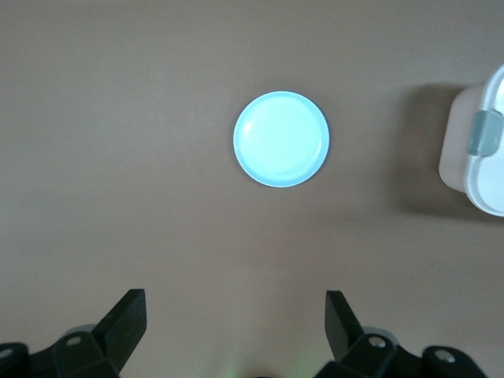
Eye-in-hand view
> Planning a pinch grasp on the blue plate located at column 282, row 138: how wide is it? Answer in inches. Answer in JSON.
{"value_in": 7.4}
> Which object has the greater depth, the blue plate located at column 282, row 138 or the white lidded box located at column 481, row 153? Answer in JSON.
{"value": "blue plate"}
